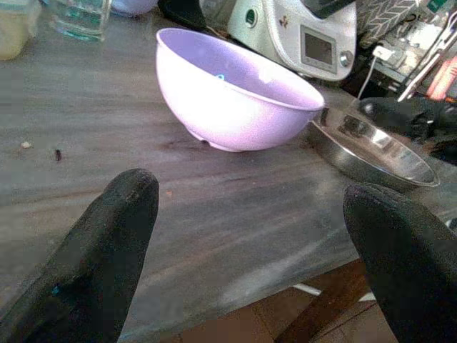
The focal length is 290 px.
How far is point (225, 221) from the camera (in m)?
0.171
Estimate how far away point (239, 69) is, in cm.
28.9
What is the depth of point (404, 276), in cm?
6.9
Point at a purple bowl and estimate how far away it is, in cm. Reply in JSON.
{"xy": [232, 88], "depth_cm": 17.0}
